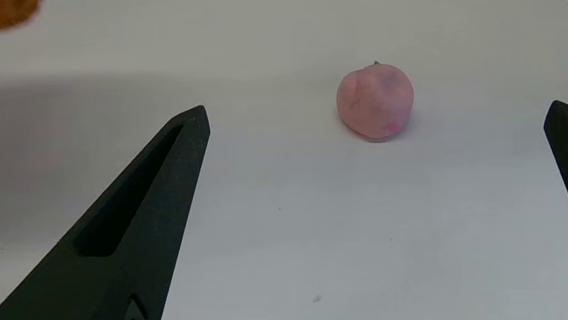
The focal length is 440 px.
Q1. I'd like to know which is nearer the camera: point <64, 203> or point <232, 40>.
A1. Point <64, 203>

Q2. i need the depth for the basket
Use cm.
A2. Basket not visible

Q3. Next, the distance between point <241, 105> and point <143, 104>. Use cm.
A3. ~9.9 cm

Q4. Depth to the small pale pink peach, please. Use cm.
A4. ~35.6 cm

